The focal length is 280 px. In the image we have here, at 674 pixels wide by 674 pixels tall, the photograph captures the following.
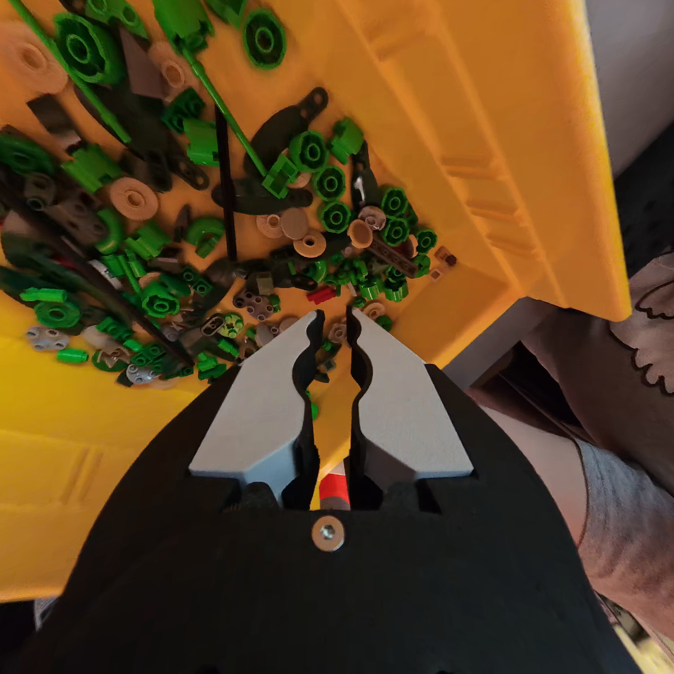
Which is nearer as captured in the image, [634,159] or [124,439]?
[124,439]

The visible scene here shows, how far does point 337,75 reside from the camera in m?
0.108

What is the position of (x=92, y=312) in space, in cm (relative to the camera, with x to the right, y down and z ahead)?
(-12.1, -1.2, 14.0)

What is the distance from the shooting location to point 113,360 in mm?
154

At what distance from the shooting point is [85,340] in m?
0.151

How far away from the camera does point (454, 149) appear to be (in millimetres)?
99

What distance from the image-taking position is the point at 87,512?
11.7 cm

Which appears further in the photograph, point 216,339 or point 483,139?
point 216,339

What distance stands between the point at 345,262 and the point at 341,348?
7.0 cm

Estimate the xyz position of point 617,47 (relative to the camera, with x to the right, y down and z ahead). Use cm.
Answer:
(15.4, -15.9, 15.6)

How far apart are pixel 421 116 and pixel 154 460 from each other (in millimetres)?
130

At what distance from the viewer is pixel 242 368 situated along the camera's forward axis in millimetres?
94

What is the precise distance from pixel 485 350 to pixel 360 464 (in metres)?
0.249

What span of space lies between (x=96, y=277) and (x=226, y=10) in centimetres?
11.4

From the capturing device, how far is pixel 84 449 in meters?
0.131

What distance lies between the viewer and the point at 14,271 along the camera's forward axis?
12.2 centimetres

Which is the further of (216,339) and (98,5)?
(216,339)

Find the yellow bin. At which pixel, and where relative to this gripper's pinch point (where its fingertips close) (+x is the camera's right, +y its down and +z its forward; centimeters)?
(456, 120), offset (3.7, -5.3, -6.5)
